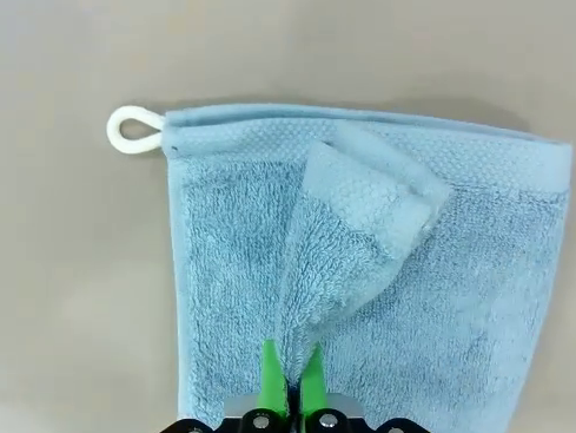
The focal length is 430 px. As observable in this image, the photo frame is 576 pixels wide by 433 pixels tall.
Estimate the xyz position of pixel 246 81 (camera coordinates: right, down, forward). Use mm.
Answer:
(-17, -57, 175)

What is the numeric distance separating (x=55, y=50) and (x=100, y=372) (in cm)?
17.7

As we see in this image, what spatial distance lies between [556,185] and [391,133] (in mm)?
69

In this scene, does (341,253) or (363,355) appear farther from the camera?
(363,355)

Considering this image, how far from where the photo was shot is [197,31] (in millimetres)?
171

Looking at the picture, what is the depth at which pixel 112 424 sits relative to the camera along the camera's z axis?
22.8cm

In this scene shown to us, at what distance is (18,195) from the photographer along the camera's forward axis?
0.196m

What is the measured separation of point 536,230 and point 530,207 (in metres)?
0.011

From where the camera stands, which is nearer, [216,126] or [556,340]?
[216,126]

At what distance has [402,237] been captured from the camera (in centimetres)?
13.5

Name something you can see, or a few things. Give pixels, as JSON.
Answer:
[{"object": "towel", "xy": [375, 301]}]

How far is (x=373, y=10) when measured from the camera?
16.4cm

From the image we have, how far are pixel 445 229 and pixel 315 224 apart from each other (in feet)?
0.169

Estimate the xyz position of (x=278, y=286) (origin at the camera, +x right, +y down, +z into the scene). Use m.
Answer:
(-0.004, 0.028, 0.169)

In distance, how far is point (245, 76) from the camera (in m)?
0.175

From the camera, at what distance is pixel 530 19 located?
0.515ft

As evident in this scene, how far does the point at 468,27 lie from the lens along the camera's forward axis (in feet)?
0.530

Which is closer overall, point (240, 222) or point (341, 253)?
point (341, 253)
